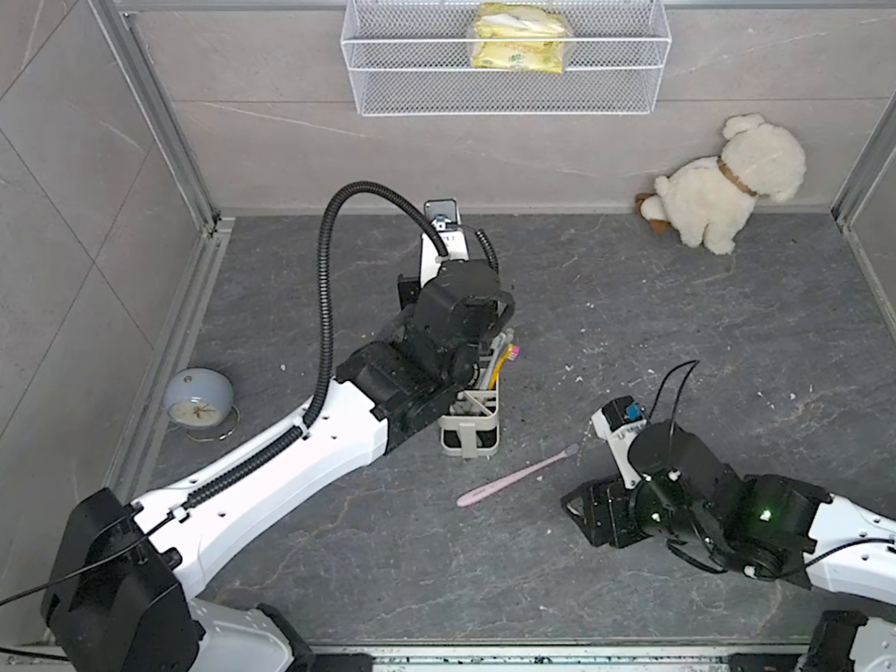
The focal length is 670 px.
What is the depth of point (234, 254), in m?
1.179
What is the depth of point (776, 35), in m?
1.000
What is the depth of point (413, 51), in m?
0.918
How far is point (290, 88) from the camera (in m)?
1.065
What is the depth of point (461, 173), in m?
1.202
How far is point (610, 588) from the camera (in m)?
0.828
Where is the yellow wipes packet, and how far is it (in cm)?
(509, 36), 89.5 cm
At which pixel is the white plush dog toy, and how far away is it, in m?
(708, 202), 1.116 m
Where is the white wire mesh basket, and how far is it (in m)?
(442, 52), 0.917 m
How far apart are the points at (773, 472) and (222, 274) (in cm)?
92.1
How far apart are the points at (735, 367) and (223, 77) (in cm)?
91.9
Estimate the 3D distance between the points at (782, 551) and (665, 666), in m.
0.328
